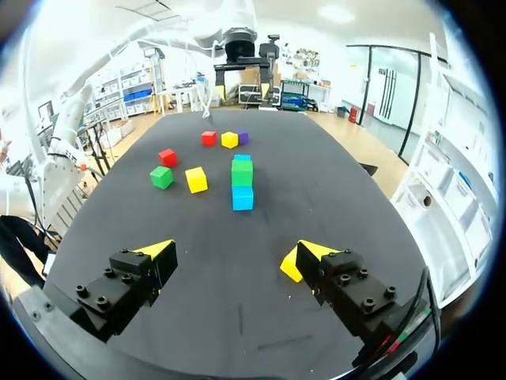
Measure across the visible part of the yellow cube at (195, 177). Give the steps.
Physical size ≈ 4.1 cm
Opposite edges: (194, 169), (199, 192)
Apparent size = sqrt((199 - 194)^2 + (192 - 169)^2) = 24 px
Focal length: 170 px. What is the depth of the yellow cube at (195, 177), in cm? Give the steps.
Depth = focal length * physical size / apparent size = 170 * 4.1 / 24 = 29.0 cm
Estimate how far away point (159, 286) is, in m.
0.075
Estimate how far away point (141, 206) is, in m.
0.252
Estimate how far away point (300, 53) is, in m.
3.344
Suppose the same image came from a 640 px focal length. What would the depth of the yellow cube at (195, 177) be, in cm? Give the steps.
Depth = focal length * physical size / apparent size = 640 * 4.1 / 24 = 109.3 cm
